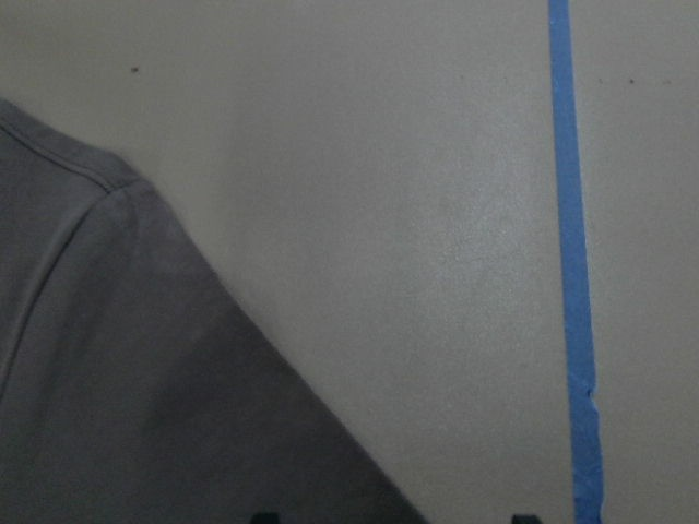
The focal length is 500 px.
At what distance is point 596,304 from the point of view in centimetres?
19.6

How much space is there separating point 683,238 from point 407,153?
11.9 cm

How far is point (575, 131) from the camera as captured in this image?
230mm

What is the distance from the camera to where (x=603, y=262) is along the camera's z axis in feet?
0.665

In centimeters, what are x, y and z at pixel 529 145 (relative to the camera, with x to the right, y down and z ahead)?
(8.1, -5.2, 22.8)

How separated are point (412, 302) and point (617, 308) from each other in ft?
0.258

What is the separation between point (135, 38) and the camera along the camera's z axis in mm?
276

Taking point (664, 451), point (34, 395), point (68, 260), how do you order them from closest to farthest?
point (664, 451)
point (34, 395)
point (68, 260)

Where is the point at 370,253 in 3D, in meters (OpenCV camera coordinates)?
(0.008, -0.003, 0.212)

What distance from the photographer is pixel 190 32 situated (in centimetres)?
27.5

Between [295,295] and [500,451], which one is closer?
[500,451]

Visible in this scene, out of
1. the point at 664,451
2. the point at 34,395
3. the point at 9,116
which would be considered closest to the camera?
the point at 664,451

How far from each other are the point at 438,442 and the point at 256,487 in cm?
6.6

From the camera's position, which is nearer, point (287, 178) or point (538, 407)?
point (538, 407)

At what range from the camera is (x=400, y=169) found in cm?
22.8

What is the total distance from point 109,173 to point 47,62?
0.095 m

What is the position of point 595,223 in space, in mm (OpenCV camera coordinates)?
(102, -15, 210)

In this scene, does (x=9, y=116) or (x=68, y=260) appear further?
(x=9, y=116)

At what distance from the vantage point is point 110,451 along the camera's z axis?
0.186 meters

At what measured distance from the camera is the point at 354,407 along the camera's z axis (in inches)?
7.34

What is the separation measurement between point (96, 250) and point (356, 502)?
0.148 meters

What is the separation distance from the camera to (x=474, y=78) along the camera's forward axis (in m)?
0.247

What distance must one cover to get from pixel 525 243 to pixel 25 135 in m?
0.244
